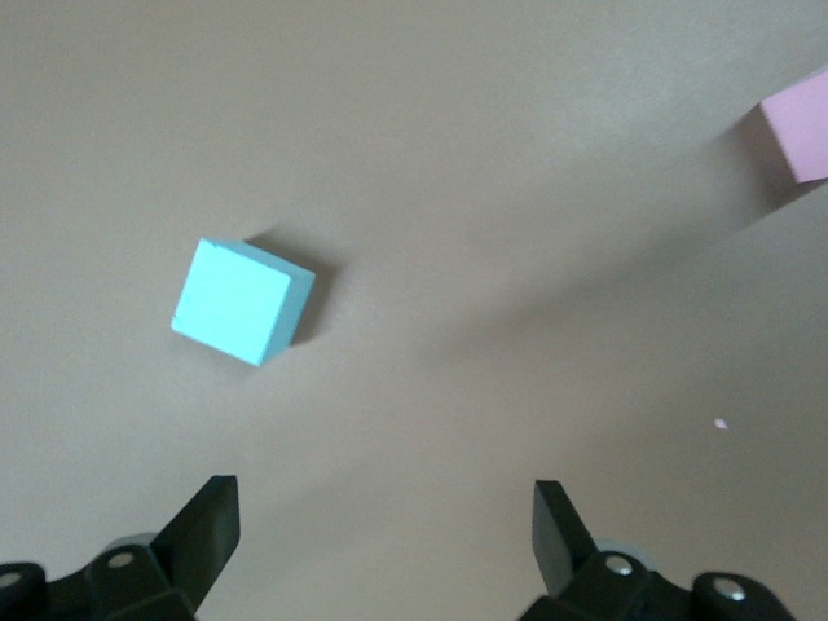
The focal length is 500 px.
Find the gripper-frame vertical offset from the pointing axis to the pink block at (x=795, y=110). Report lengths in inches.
up: 6.9 in
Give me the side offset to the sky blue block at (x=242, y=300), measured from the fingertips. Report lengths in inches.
left: 3.5 in
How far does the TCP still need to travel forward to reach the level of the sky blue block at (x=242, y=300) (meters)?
0.123 m
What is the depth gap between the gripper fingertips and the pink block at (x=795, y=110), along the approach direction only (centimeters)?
15.4 cm
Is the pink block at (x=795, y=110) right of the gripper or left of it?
right
